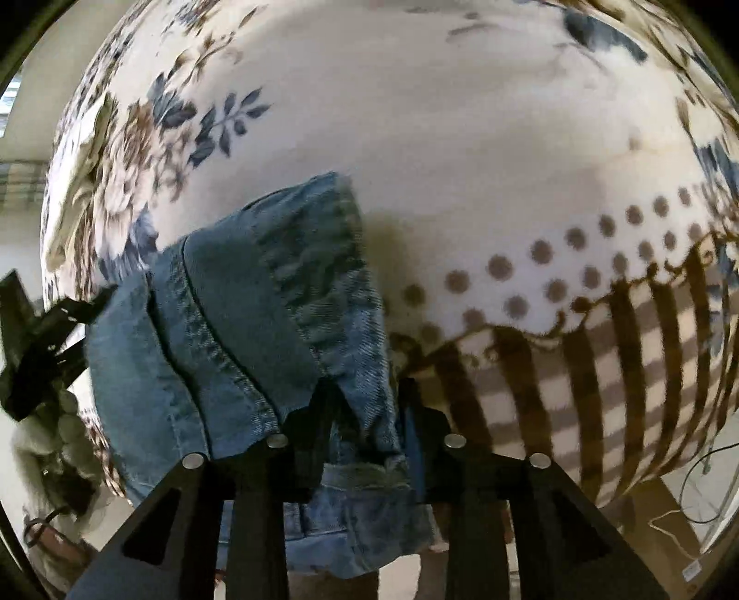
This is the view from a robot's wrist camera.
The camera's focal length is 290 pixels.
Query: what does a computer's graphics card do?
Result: It renders images and video so they can be shown on a display.
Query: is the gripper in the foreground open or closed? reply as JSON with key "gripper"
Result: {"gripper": "open"}
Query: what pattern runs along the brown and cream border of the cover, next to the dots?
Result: It has a checked pattern with dark brown stripes.
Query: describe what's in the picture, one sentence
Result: A black gripper is at a piece of blue denim clothing on a bed-like surface with a floral and checked cover, with a second gripper at the left also by the denim.
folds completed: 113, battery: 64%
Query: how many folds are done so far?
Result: 113 folds
Query: What is the true 3D distance from the spot at 192,464 to the pants @ 259,314? Roughly is fine.
Result: Looks like 7 cm.
Query: In this picture, how far from the camera is the pants @ 259,314? Roughly is fine.
Result: Roughly 11 cm.
Query: Estimate the camera's range to the spot at 235,351. Roughly is fine.
Result: The spot at 235,351 sits about 12 cm away.
